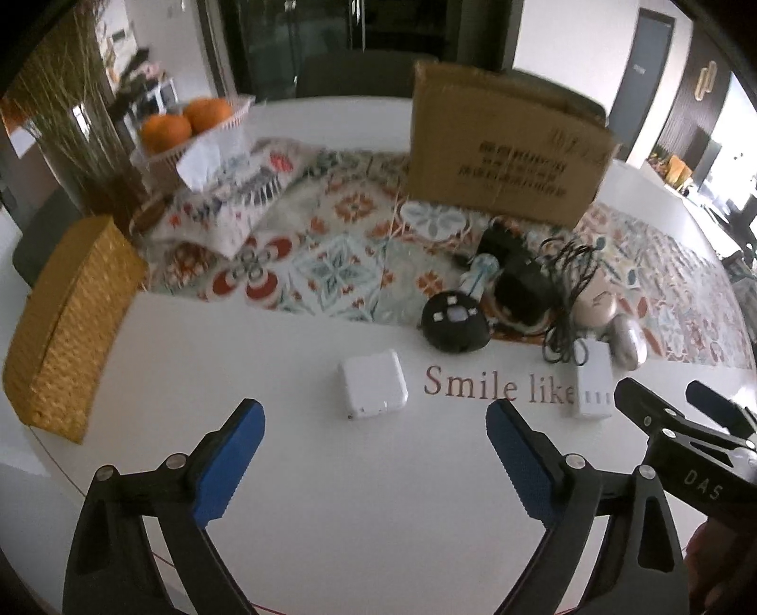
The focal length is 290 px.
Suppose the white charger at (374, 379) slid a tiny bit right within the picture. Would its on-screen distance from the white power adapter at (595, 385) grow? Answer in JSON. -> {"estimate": "no"}
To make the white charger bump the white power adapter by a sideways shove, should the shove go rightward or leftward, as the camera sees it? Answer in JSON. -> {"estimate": "rightward"}
